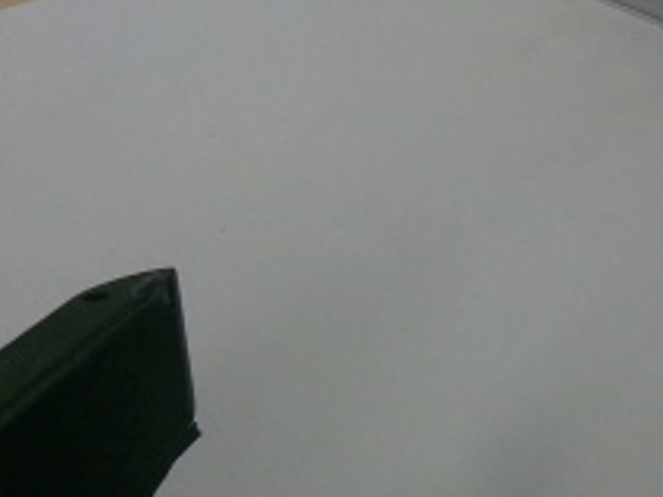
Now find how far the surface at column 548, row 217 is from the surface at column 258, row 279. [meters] 0.105
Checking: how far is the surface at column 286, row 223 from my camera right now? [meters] 0.246
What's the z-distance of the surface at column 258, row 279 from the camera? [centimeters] 22.8
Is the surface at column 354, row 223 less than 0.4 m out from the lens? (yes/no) Yes
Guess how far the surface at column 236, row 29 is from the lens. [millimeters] 340
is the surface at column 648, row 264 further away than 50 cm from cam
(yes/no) No
